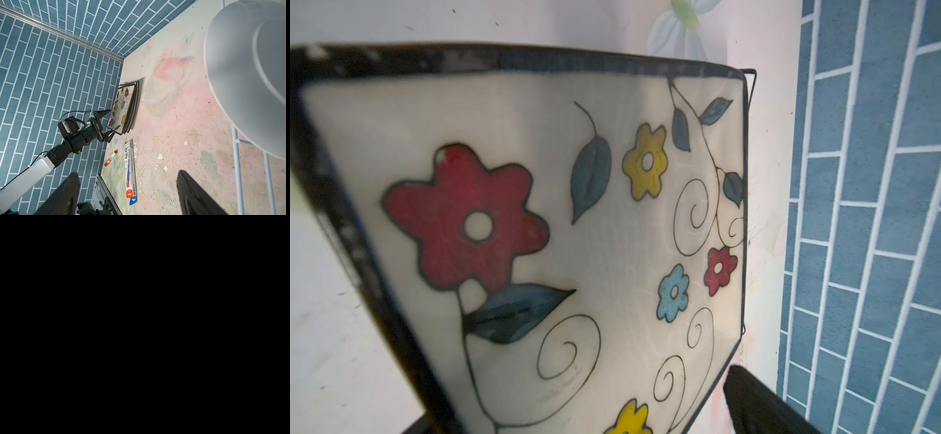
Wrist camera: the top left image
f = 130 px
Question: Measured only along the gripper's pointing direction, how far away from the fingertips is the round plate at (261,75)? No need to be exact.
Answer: 6 centimeters

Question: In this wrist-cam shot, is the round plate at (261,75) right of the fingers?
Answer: yes

